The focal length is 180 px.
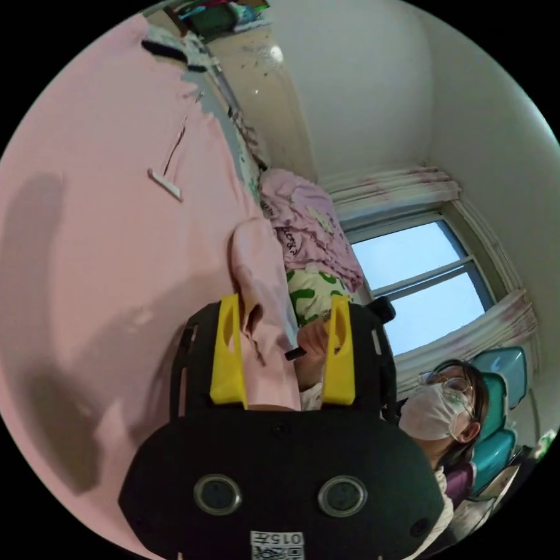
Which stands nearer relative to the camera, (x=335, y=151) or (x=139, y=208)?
(x=139, y=208)

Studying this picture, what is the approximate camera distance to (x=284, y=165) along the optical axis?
208.8 cm

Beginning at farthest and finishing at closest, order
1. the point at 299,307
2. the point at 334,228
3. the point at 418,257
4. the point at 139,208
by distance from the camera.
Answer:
1. the point at 418,257
2. the point at 334,228
3. the point at 299,307
4. the point at 139,208

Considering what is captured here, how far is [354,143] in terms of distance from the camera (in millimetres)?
1908

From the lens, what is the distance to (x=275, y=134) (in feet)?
5.615

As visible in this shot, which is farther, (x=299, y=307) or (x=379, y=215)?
(x=379, y=215)

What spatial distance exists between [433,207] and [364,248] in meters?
1.421

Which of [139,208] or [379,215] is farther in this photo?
[379,215]

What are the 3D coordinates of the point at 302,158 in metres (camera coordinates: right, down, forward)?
(0.298, -1.660, 2.068)

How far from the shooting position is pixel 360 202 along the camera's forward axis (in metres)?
1.916

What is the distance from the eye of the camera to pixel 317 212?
50.43 inches

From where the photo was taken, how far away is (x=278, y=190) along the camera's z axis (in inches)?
43.76

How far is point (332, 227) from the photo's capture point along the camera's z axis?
133.1 centimetres

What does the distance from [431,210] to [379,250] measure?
124.8cm

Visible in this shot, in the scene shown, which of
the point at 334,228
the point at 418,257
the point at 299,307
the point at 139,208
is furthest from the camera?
the point at 418,257

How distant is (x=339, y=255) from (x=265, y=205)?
1.974ft

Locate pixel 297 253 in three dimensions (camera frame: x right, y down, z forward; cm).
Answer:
(9.6, -14.9, 98.1)

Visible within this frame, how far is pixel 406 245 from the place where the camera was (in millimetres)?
1964

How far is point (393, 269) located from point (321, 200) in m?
1.243

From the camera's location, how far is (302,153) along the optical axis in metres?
2.003

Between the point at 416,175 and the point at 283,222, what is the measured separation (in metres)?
2.545

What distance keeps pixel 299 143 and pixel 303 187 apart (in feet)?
3.863

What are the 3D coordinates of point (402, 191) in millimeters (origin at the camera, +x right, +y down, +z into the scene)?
(1591, -1183, 1818)
